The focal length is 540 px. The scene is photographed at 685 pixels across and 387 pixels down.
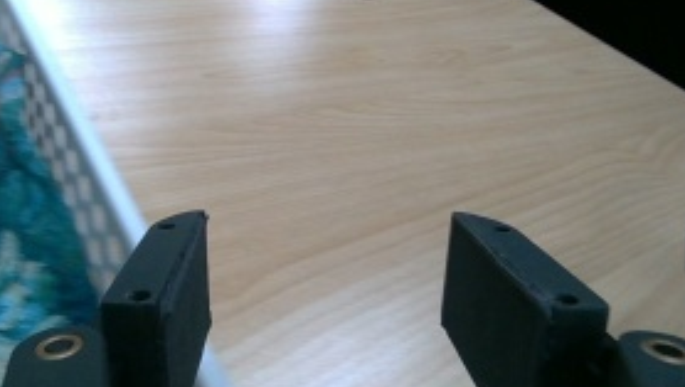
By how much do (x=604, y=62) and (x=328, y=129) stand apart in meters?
0.38

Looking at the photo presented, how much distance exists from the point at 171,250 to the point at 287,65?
326mm

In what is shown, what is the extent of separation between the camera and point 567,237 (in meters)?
0.33

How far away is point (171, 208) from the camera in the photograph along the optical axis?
0.25 metres

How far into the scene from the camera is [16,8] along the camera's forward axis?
20.6 cm

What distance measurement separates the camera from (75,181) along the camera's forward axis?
16.9 centimetres

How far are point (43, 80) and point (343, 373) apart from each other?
0.521ft

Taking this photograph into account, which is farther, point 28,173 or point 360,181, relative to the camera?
point 360,181

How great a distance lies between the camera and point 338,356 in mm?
218

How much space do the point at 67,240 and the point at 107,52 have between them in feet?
0.68

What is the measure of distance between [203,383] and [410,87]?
0.34 metres

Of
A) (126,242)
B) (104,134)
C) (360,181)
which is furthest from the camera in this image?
(360,181)

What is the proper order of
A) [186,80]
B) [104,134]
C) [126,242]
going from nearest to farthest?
1. [126,242]
2. [104,134]
3. [186,80]

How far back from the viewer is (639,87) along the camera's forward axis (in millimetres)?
557

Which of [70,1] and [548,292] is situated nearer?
[548,292]

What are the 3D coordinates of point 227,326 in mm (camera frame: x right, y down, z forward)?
(-47, 54, 212)

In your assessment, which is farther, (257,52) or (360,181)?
(257,52)

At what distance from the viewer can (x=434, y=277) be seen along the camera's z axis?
27.0cm

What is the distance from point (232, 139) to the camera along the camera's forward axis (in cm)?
30.7

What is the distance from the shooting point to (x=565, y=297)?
7.5 centimetres

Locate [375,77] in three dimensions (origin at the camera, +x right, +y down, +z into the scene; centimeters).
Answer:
(2.4, -8.8, 41.7)

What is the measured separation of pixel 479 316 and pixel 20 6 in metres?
0.22

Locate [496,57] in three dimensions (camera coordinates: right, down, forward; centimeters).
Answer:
(13.8, -12.3, 51.2)
